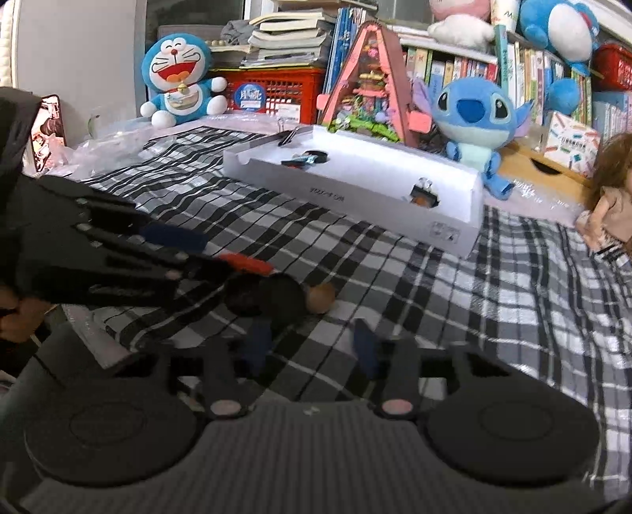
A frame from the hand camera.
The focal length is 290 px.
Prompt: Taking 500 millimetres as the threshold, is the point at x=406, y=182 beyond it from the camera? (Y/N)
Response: N

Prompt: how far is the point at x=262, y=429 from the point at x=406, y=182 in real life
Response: 377 millimetres

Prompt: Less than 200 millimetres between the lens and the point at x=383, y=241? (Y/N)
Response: N

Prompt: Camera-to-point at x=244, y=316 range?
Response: 177 millimetres

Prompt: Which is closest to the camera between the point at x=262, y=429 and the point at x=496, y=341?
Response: The point at x=262, y=429

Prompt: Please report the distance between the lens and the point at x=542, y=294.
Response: 211 millimetres

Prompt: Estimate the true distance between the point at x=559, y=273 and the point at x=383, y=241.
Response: 206 millimetres

